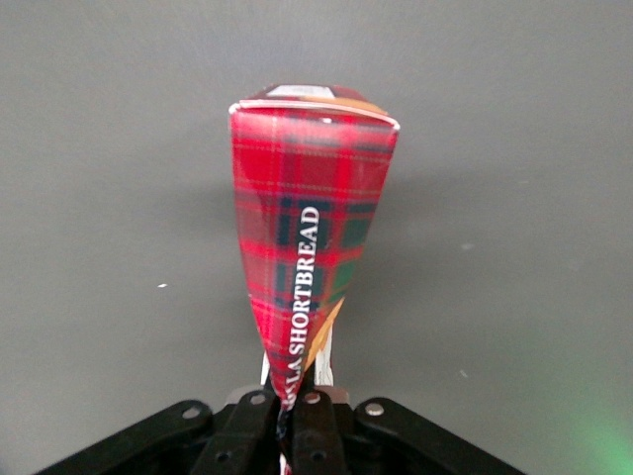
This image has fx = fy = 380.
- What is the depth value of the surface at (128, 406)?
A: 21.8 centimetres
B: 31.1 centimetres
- B
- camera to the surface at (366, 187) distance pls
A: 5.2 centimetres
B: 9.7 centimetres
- B
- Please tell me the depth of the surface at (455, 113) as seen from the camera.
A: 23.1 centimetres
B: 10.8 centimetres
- A
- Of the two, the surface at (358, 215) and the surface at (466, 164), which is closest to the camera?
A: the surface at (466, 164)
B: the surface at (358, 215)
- B
